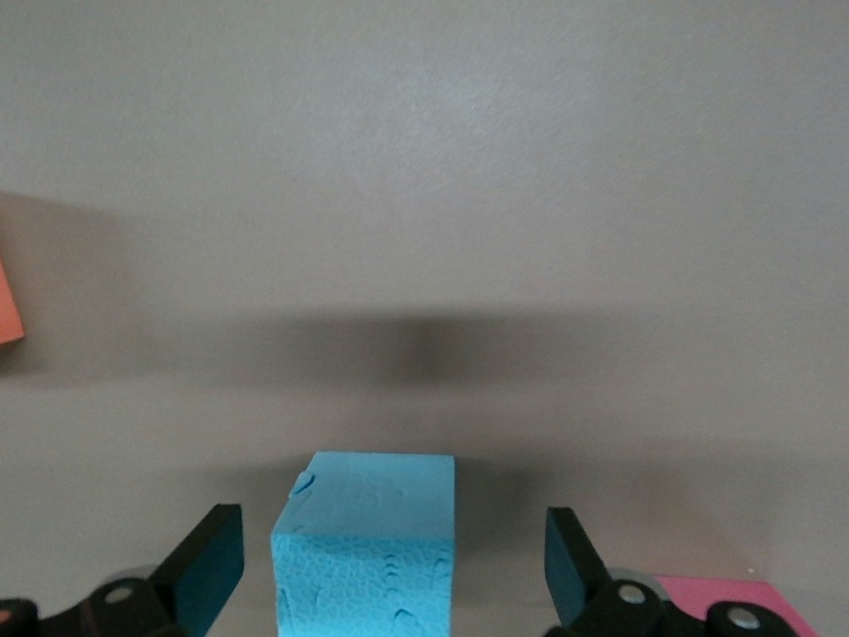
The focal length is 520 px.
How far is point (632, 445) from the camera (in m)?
0.213
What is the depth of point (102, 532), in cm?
22.7
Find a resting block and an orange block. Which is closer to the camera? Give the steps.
Resting block: at (364, 530), depth ≈ 15.7 cm
Orange block: at (9, 319), depth ≈ 20.3 cm
Compare the depths: 15.7 < 20.3
Answer: resting block
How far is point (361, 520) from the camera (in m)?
0.163
